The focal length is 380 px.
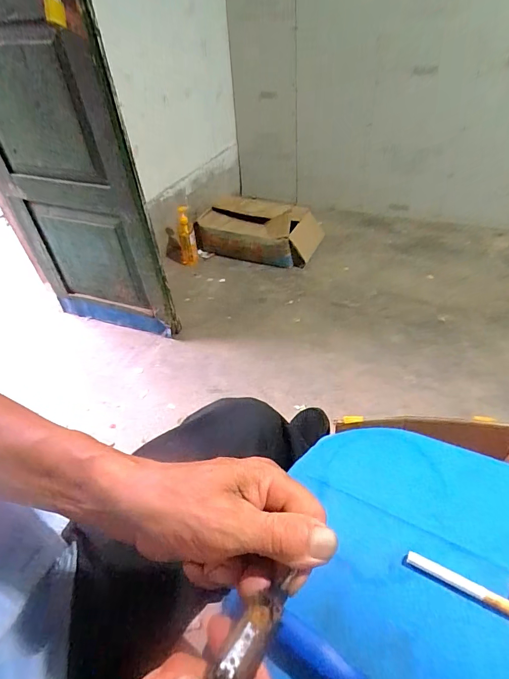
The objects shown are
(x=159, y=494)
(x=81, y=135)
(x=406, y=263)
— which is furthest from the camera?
(x=406, y=263)

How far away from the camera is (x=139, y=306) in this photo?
1393mm

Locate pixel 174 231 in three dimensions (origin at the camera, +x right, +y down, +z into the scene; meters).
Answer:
(-0.369, -0.499, 1.765)

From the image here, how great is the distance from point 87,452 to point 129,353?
123.2cm

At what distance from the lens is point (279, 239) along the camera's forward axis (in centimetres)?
167.2

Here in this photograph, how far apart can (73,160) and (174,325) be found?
1.961ft

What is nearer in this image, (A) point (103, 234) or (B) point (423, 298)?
(A) point (103, 234)

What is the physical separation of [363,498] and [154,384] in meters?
1.080

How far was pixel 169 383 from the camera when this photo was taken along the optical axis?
130.5 centimetres

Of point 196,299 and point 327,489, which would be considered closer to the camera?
point 327,489

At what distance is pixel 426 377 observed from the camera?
1208 millimetres

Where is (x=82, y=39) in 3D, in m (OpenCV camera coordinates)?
(-0.377, -0.658, 0.841)

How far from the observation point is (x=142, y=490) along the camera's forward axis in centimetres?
22.6

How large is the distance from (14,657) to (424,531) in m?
0.317

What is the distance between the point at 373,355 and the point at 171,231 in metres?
1.066

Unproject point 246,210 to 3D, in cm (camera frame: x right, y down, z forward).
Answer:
(-3.9, -60.2, 178.8)

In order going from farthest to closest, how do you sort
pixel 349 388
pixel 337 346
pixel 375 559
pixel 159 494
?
pixel 337 346 > pixel 349 388 > pixel 375 559 > pixel 159 494

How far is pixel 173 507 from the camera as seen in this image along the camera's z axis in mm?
215

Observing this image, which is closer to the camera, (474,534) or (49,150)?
(474,534)

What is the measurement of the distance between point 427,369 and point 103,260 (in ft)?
3.725

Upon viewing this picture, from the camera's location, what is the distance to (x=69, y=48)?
2.869ft

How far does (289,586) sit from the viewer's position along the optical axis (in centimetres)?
21.5

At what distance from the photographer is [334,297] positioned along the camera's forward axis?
5.195 feet
